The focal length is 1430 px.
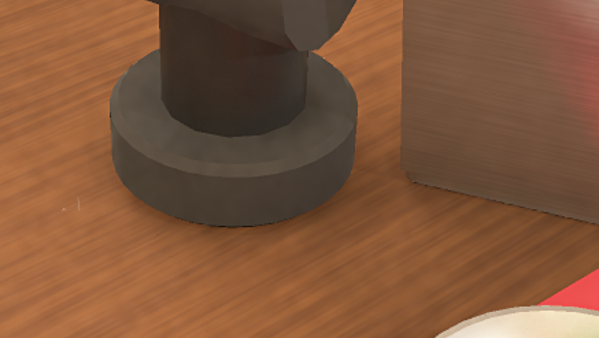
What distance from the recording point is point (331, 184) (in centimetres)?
63.7

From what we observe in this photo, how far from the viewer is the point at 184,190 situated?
2.021ft

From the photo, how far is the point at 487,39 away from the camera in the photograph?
57.2 cm

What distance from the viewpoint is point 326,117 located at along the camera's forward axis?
63.8 cm

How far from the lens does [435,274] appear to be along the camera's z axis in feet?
1.999

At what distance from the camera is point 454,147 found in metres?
0.629
